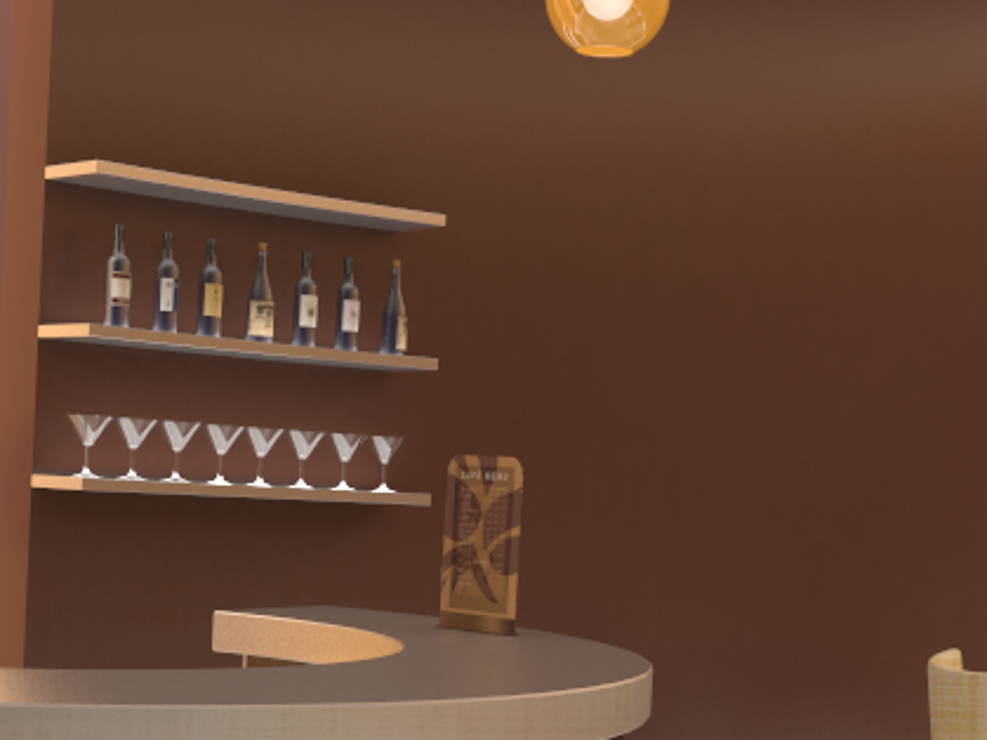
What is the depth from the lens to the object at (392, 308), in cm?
655.0
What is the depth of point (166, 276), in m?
5.99
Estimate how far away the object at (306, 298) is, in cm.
635.1
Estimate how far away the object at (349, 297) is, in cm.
644.7
